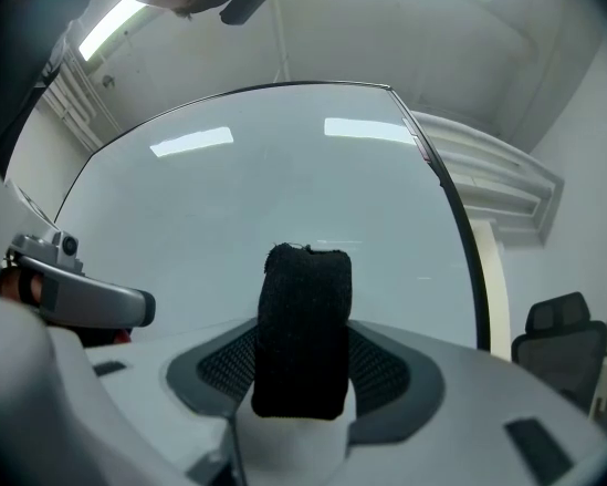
Prompt: Tell me how far it is between the surface at column 464, row 225 and the whiteboard at pixel column 291, row 179. (in centimetres)
Response: 21.0

Prompt: What depth does the camera see the whiteboard at pixel column 291, row 179 at, in centimetres?
Response: 18.3

Prompt: Which of these is closer to the viewer: the surface at column 355, row 114 or the surface at column 230, row 251?
Response: surface at column 230, row 251

Prompt: quick check: the surface at column 195, row 231 or the surface at column 268, row 110 closer to cam?
Response: surface at column 195, row 231

Prompt: Tell me how far into the scene the surface at column 397, row 176 sits, measured from the camera. (in centimetres)
Response: 17.6

